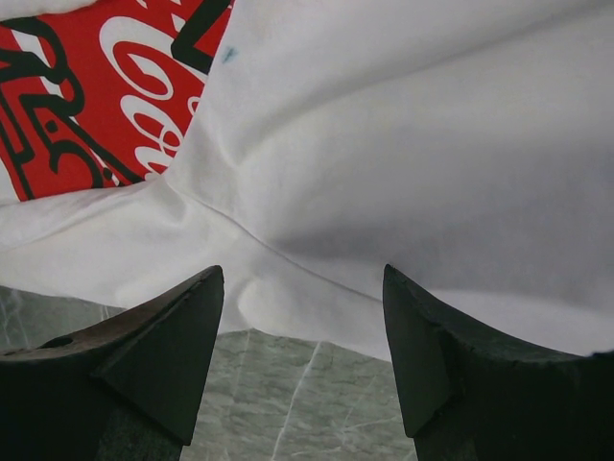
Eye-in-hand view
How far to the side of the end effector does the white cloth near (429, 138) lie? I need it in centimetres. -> 4.7 centimetres right
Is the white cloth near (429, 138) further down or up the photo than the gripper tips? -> up
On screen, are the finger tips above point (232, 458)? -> yes
